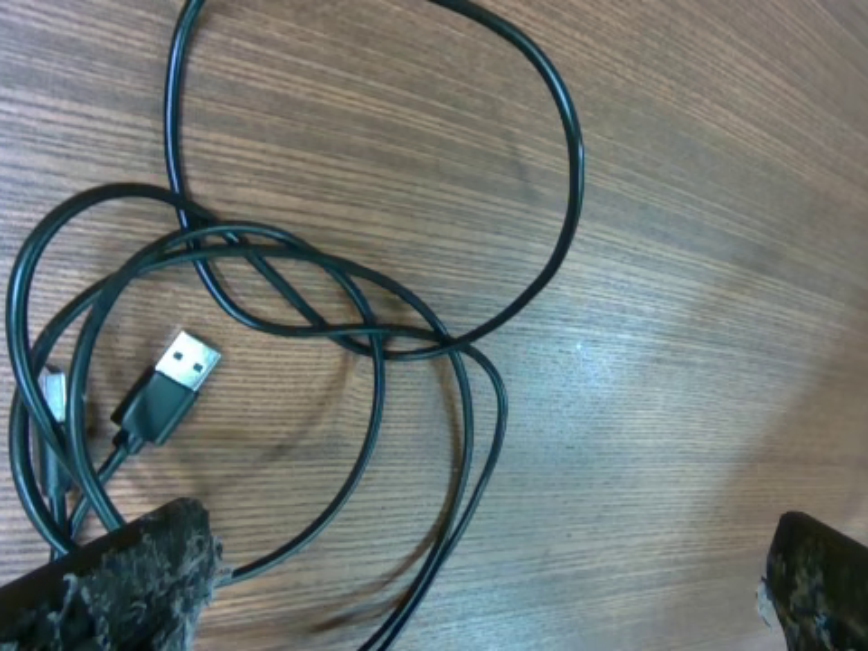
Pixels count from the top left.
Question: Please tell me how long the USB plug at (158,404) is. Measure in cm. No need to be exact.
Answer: 3

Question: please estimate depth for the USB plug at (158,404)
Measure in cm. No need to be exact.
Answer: 16

